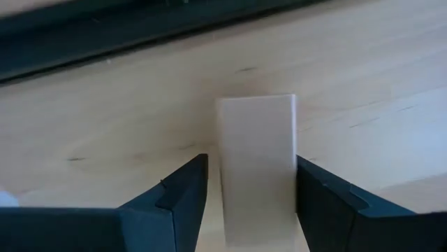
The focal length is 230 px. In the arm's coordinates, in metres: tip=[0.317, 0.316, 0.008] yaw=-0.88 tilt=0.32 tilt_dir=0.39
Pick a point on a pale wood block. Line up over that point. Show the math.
Pale wood block: at (258, 126)
Spot straight below the gripper: (246, 167)
Error right in the image: about 0.000 m
Error up in the image: about 0.021 m
Image right, in the arm's axes = (cos(yaw), sin(yaw)) = (cos(-0.88), sin(-0.88)) = (0.637, -0.771)
Image up, in the arm's axes = (-sin(yaw), cos(yaw)) = (0.771, 0.637)
Move = error right * image right + error up * image up = 0.000 * (0.637, -0.771) + 0.021 * (0.771, 0.637) = (0.016, 0.013) m
New position = tip + move = (0.317, 0.316) + (0.016, 0.013) = (0.333, 0.329) m
Length of the move = sqrt(0.016^2 + 0.013^2) = 0.021 m
Already lined up (within 0.02 m)? 0.021 >= 0.02, so no
